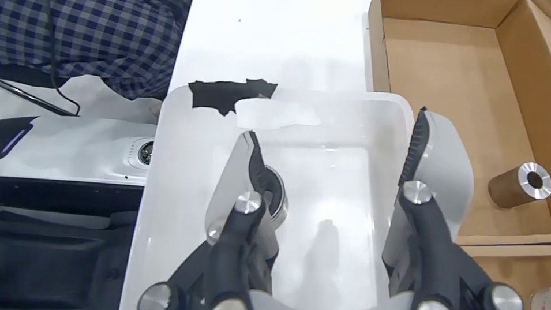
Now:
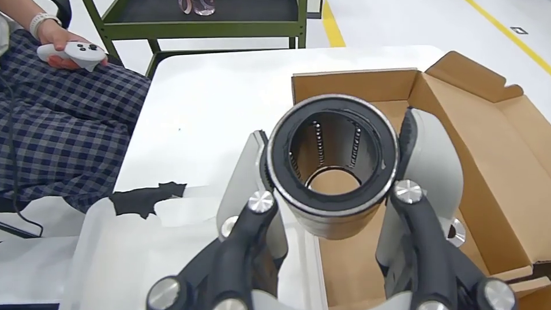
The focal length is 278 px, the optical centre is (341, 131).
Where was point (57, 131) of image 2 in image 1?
[99, 4]
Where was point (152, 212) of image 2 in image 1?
[232, 109]
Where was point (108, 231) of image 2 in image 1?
[184, 122]
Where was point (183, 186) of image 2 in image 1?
[273, 86]
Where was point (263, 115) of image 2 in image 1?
[332, 18]
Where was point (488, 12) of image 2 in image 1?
out of view
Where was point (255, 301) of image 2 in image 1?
on the gripper
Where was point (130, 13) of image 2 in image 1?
out of view
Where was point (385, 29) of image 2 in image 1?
out of view
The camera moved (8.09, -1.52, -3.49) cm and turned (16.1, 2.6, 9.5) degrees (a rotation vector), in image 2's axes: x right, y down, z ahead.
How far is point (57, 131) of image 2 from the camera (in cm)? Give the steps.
In image 1: (99, 4)
Lens distortion: too large to triangulate
Estimated depth: about 46.6 cm
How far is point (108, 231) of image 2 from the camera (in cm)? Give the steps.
In image 1: (184, 122)
Lens distortion: too large to triangulate
Estimated depth: about 25.3 cm
